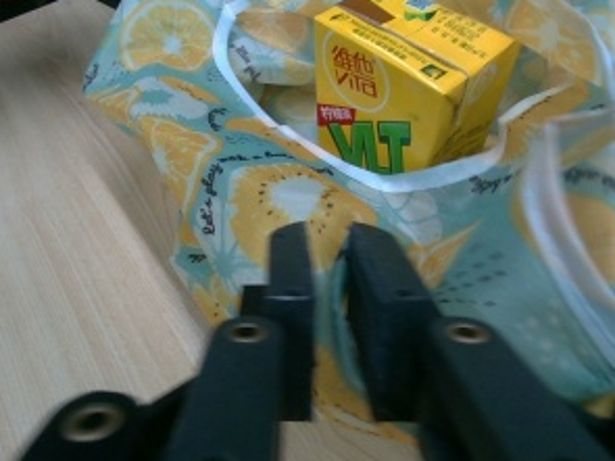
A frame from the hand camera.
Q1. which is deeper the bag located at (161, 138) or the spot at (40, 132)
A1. The spot at (40, 132).

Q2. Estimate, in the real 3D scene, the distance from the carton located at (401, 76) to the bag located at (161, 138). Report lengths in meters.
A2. Roughly 0.097 meters.

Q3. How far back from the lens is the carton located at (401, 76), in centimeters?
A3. Roughly 15.7 centimeters.

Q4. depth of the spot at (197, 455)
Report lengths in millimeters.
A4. Roughly 46 millimeters.

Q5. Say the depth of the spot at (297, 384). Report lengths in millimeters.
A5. Roughly 80 millimeters.

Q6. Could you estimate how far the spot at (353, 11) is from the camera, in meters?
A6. Roughly 0.170 meters.

